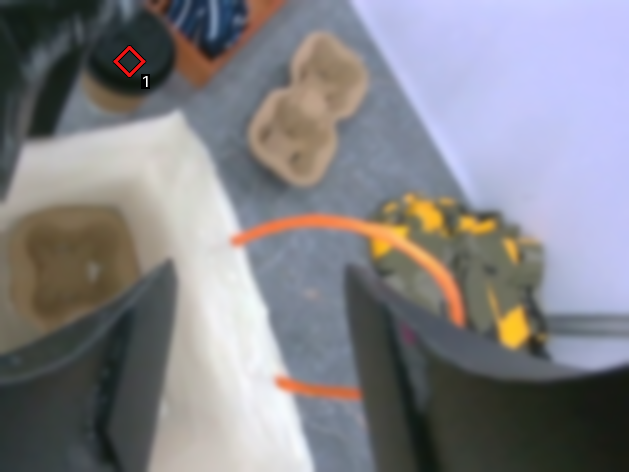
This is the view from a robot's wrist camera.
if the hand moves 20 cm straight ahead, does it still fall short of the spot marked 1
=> yep
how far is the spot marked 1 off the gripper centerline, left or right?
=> left: 11.4 cm
